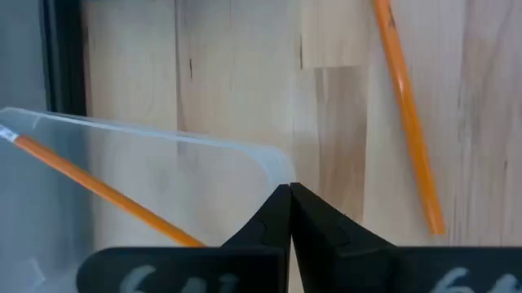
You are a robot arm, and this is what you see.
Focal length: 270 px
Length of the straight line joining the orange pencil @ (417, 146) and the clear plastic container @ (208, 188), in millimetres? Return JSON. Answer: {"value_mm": 131}
